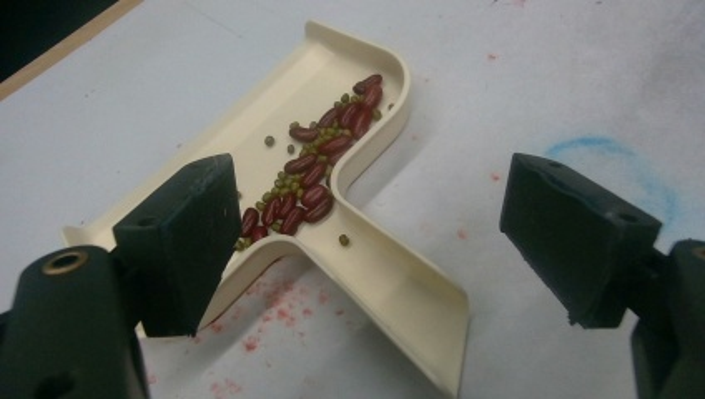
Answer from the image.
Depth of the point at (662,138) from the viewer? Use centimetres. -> approx. 13.7 cm
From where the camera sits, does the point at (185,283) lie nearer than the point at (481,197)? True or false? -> true
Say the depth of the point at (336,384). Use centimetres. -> approx. 12.5 cm
